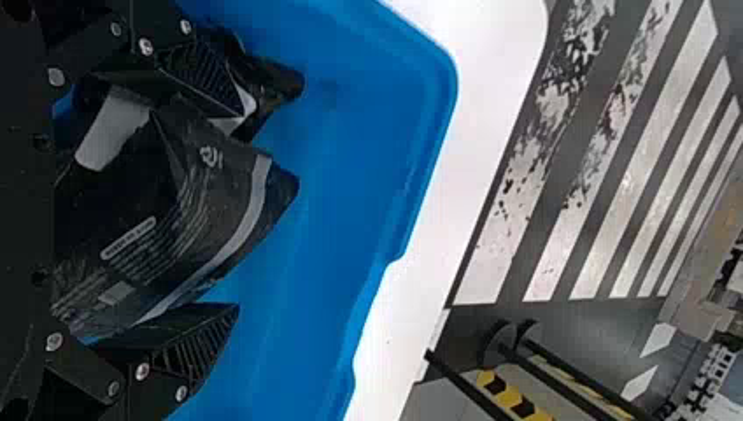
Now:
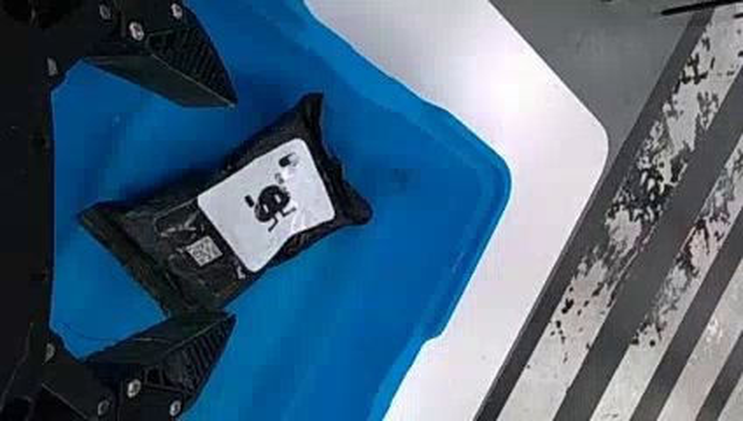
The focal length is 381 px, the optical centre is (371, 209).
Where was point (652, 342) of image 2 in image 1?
[579, 204]
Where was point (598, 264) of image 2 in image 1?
[532, 141]
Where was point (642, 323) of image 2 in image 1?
[570, 189]
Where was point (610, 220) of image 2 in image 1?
[541, 97]
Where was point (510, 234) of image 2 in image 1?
[457, 133]
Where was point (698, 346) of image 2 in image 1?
[615, 199]
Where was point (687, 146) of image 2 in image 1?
[608, 11]
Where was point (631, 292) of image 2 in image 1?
[561, 162]
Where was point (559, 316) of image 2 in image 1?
[501, 197]
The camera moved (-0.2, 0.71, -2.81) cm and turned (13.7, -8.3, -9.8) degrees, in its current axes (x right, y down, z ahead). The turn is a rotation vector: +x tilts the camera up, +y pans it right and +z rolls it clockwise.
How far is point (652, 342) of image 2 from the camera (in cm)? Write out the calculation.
Same point in image 1: (579, 204)
Lens distortion: small
With the camera's turn undone = (579, 204) rotated by (-13.7, 8.3, 9.8) degrees = (657, 347)
Parallax in x = 657 - 652 = 5 px, too small to triangulate
Estimated depth ≈ 211.6 cm
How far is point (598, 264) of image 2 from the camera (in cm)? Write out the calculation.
Same point in image 1: (532, 141)
Lens distortion: small
With the camera's turn undone = (532, 141) rotated by (-13.7, 8.3, 9.8) degrees = (603, 266)
Parallax in x = 603 - 598 = 5 px, too small to triangulate
Estimated depth ≈ 171.7 cm
